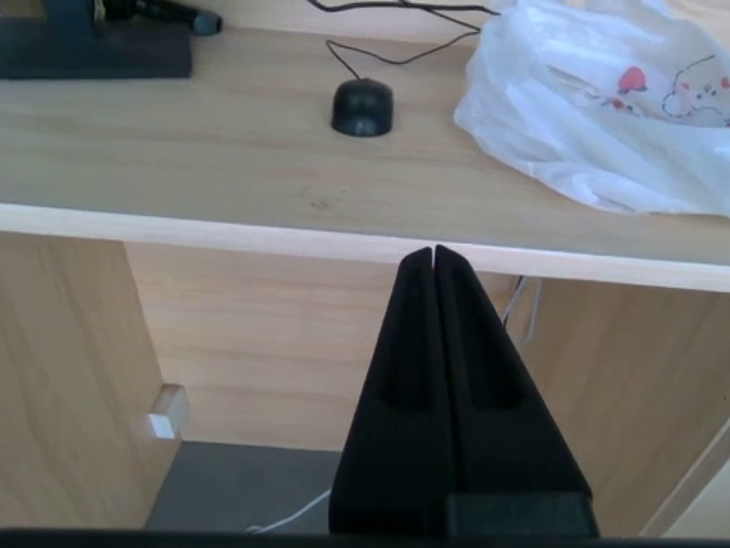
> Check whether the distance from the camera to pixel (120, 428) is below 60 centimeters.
nope
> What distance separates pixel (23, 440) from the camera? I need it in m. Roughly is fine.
0.69 meters
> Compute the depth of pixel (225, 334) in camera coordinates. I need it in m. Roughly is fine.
1.00 meters
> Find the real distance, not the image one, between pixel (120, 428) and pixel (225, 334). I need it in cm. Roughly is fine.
25 centimeters
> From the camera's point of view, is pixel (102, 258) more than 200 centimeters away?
nope
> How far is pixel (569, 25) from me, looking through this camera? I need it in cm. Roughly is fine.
49 centimeters
